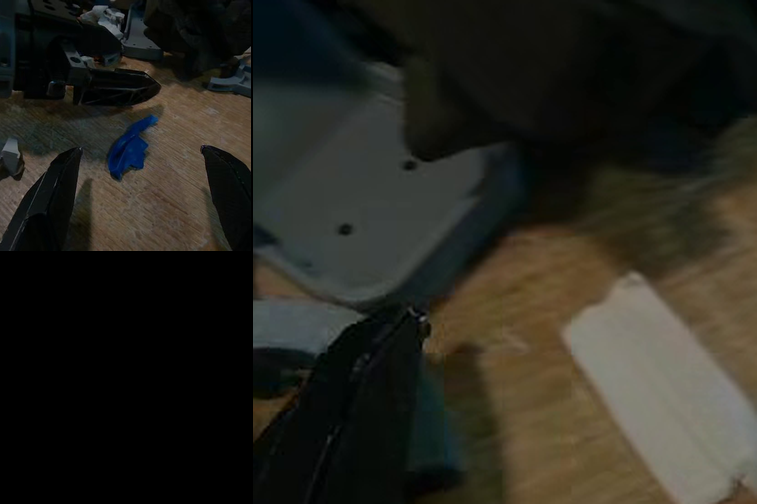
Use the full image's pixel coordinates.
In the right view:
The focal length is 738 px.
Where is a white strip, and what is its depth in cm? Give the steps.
Position in the image: (677, 395)
Opposite edges: (668, 498), (750, 403)
Span in pixels = sqrt((750 - 668)^2 + (498 - 403)^2) = 125 px
True span ≈ 2.1 cm
Distance from the camera = focal length * true span / span in pixels = 738 * 2.1 / 125 = 12.4 cm
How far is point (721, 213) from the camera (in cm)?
14.9
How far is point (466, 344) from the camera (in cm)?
13.4
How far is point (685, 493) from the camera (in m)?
0.12
